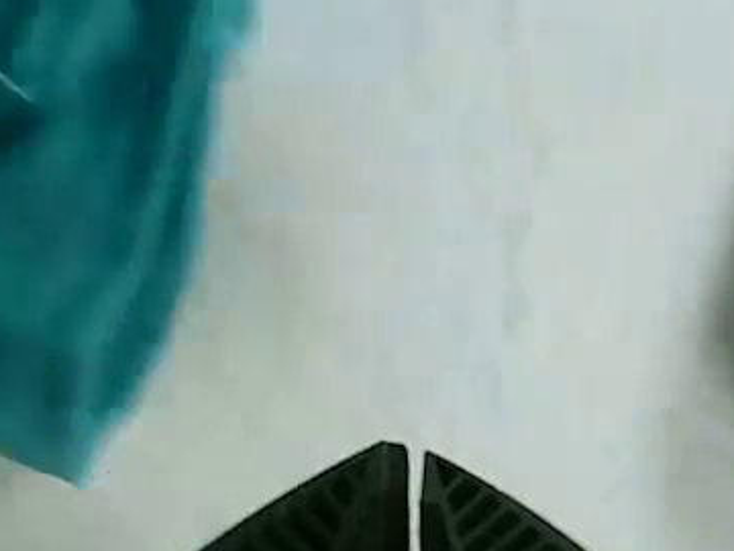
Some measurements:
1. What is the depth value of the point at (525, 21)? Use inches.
About 7.8 inches.
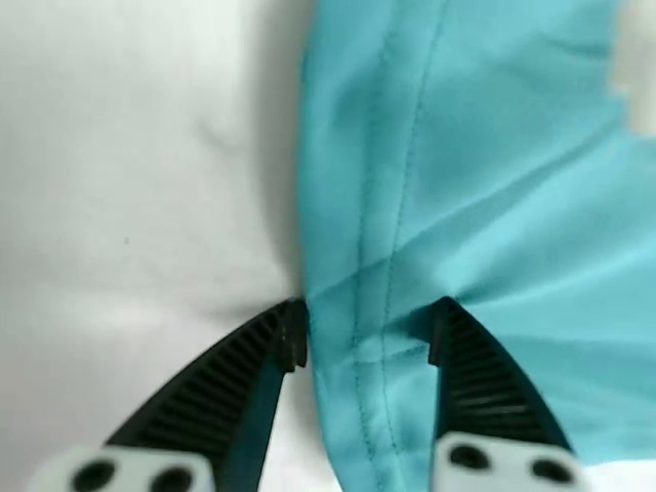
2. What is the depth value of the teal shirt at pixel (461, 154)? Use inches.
About 4.3 inches.
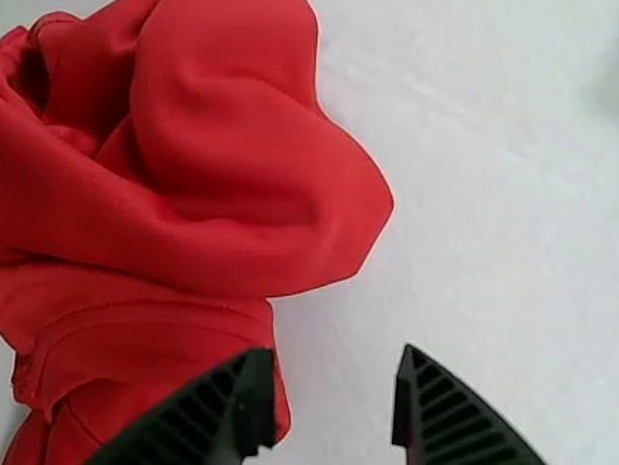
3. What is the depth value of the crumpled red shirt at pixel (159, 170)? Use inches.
About 8.0 inches.
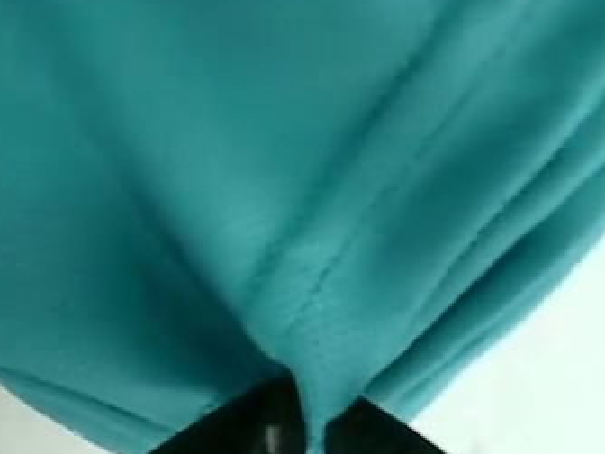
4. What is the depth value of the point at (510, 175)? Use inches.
About 5.0 inches.
